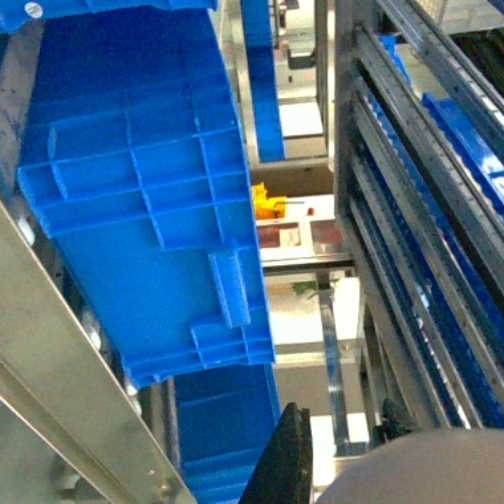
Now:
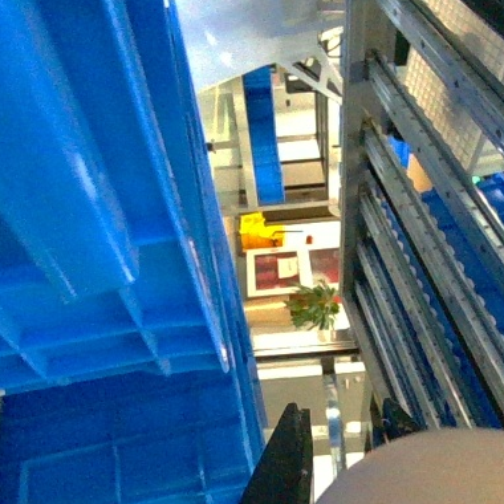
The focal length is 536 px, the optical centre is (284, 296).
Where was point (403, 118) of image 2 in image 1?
[392, 2]
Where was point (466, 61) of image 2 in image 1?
out of view
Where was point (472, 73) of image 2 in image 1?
out of view
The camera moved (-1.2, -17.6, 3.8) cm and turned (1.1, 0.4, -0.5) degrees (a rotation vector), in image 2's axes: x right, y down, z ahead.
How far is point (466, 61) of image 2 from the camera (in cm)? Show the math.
Match in image 1: out of view, so can't triangulate
Estimated depth ≈ 61.6 cm
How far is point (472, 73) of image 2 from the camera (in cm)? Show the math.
Match in image 1: out of view, so can't triangulate
Estimated depth ≈ 59.7 cm
